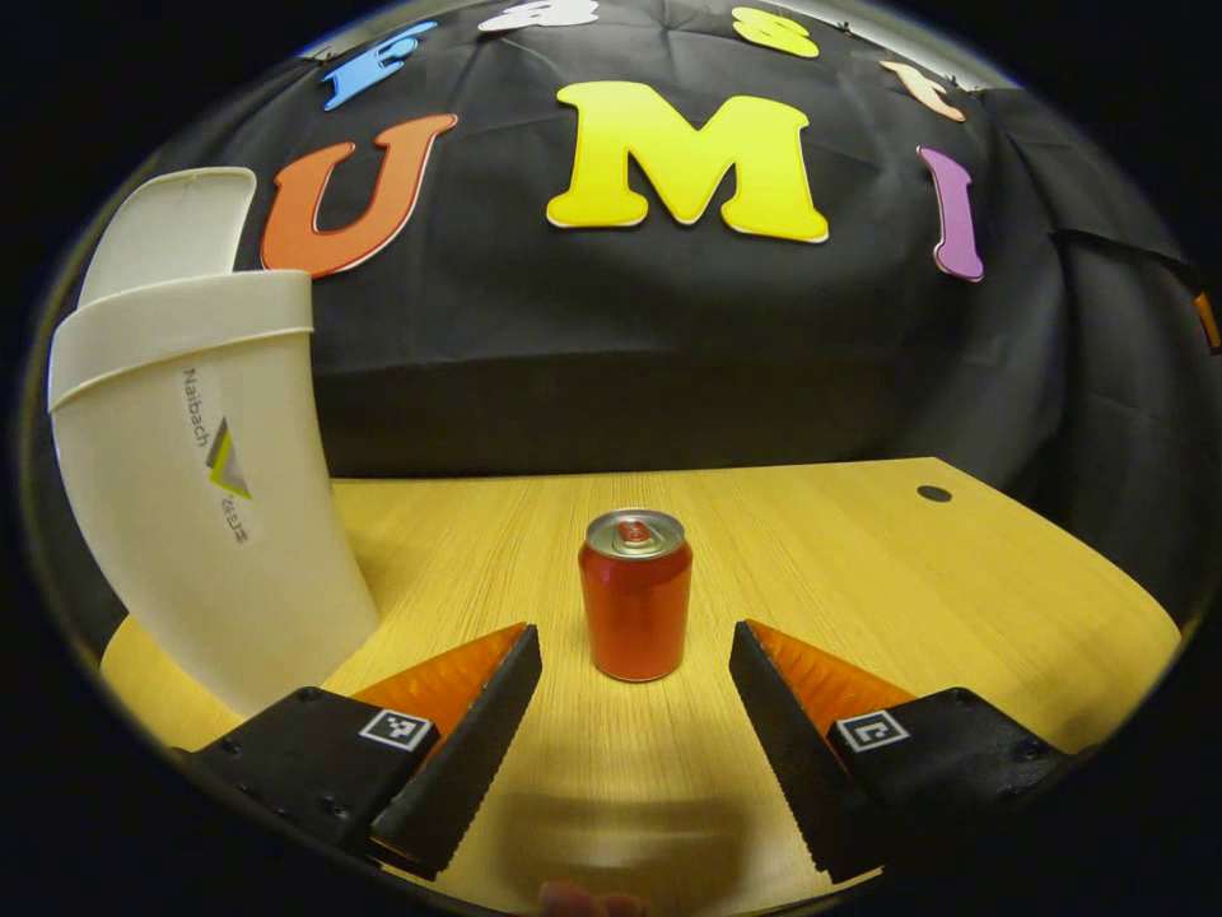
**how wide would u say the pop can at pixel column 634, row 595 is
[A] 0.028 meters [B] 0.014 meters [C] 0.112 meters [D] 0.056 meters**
D

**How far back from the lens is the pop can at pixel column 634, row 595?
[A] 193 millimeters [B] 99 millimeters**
A

